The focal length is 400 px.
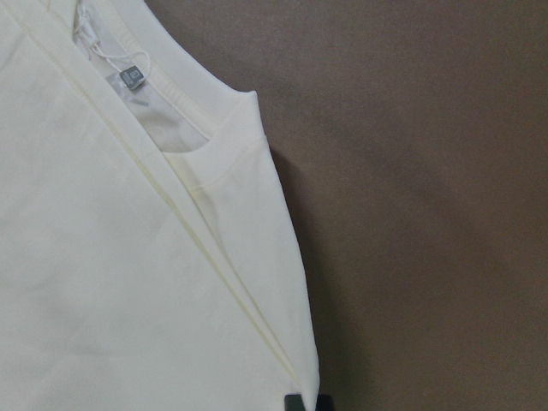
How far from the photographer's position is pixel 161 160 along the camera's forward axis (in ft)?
0.747

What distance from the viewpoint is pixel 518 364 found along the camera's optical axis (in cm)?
18.7

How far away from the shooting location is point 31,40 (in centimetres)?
25.5

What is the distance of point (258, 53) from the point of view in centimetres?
22.6

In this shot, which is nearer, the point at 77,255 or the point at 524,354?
the point at 524,354

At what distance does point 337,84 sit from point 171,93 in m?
0.096

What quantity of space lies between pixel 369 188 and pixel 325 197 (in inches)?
0.91

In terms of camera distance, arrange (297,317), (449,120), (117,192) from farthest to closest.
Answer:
(117,192) > (449,120) > (297,317)

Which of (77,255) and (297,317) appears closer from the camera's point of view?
(297,317)

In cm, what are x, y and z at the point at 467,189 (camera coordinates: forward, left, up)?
(19.8, -9.6, 0.7)

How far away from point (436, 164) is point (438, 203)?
20 mm

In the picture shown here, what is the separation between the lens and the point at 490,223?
19.5cm

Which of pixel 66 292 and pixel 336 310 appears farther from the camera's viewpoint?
pixel 66 292

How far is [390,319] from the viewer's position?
0.201 m

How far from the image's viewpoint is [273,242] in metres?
0.194

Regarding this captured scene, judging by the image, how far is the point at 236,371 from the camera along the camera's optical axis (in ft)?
0.665

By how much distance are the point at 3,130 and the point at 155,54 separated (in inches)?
4.50

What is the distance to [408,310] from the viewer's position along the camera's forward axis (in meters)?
0.199

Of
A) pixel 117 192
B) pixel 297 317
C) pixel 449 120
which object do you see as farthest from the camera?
pixel 117 192

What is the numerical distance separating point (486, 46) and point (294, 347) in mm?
176

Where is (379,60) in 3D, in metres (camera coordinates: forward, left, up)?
(0.212, -0.056, 0.077)

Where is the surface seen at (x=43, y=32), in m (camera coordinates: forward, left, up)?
(0.252, 0.148, 0.110)

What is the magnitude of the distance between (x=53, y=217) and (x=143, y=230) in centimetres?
6.3
